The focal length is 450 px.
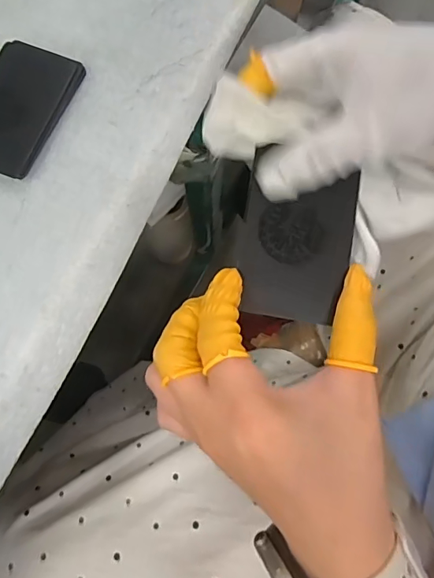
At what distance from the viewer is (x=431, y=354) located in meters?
0.358

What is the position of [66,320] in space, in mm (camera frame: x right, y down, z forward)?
(-87, 17, 264)

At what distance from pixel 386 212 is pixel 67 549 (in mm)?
346

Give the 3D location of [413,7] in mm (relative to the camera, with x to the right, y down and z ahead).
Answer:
(529, -761, 1141)

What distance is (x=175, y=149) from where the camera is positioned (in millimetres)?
277

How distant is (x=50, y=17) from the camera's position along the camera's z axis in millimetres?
280

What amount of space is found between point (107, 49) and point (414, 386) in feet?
1.060

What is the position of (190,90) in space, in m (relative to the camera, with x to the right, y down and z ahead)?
(-0.018, -0.131, 0.279)

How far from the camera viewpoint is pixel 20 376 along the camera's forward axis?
257 millimetres

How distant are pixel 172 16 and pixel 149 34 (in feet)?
0.067

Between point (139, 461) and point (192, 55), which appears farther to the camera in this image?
point (139, 461)

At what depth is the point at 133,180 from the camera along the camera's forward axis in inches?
10.74

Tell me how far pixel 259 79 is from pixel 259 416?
0.481 feet

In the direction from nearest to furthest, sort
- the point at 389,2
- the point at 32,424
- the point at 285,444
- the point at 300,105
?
the point at 285,444
the point at 300,105
the point at 32,424
the point at 389,2

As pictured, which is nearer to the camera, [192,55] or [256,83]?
[256,83]

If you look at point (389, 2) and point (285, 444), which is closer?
point (285, 444)

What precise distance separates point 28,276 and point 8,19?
18.2 centimetres

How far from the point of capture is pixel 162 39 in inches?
11.10

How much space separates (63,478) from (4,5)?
1.266 feet

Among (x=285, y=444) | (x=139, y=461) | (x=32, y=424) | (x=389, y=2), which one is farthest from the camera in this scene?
(x=389, y=2)

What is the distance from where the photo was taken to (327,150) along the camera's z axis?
210 mm

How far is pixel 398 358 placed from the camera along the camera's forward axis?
37.6 cm

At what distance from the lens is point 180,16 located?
0.284 meters
